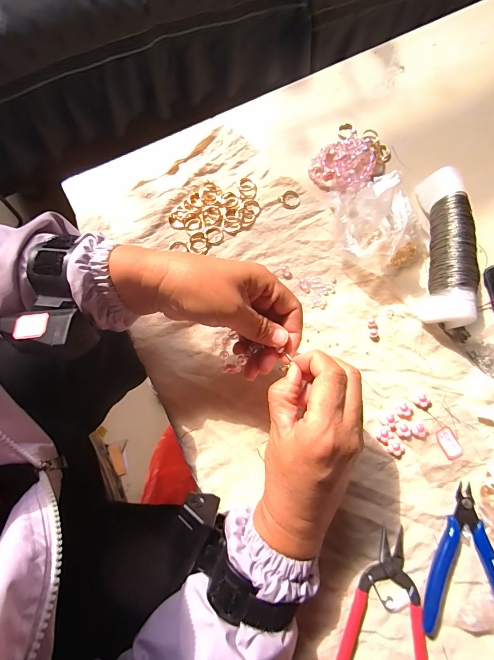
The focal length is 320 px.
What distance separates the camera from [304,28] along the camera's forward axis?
2.586ft

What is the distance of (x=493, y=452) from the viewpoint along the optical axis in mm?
311

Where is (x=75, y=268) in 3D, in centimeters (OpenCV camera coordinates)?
(-12.6, -4.5, 23.8)

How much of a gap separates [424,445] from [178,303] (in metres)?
0.269

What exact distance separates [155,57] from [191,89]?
11.2cm

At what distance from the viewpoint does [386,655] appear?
27.2cm

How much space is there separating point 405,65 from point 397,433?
1.597 ft

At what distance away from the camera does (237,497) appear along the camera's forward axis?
30.4cm

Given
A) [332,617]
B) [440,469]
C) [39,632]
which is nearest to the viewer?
[39,632]

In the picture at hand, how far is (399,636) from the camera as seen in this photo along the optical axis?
27.6 cm

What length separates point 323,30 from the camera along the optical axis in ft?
2.645

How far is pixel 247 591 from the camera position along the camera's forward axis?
234 mm

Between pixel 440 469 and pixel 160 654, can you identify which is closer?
pixel 160 654

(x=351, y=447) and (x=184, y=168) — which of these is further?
(x=184, y=168)

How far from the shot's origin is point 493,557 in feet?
0.924

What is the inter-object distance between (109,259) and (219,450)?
0.663 feet

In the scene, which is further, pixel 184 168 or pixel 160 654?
pixel 184 168

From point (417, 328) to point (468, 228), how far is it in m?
0.112

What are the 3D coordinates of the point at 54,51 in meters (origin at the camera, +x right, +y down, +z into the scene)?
(-0.390, -0.562, 0.656)

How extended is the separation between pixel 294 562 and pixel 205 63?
1003 mm

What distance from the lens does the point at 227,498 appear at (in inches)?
12.00

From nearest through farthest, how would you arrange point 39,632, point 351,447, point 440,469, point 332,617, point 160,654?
point 39,632
point 351,447
point 160,654
point 332,617
point 440,469

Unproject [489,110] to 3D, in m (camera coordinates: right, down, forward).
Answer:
(0.319, -0.288, 0.427)
